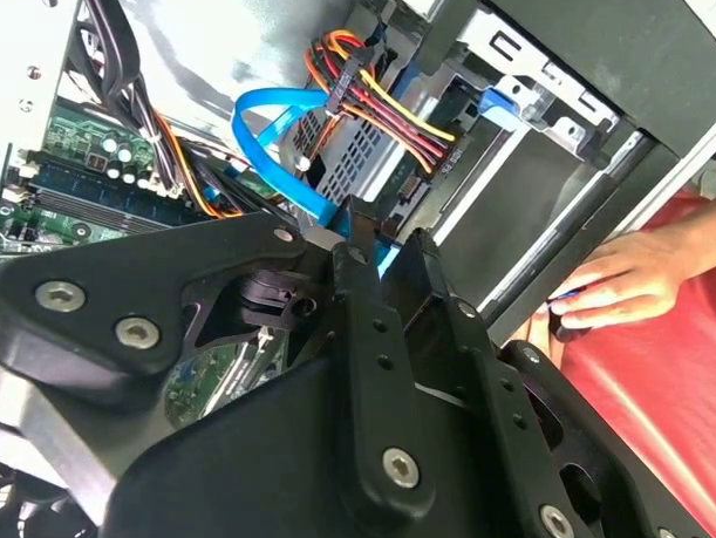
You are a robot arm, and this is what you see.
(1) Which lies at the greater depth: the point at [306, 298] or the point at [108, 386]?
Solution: the point at [306, 298]
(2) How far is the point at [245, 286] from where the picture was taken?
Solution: approx. 108 mm
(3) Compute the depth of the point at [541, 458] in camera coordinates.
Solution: approx. 80 mm
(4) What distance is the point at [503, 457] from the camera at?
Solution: approx. 77 mm
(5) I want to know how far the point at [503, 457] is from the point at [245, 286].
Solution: approx. 65 mm
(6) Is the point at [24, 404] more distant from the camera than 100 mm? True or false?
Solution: false
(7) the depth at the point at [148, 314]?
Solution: approx. 75 mm
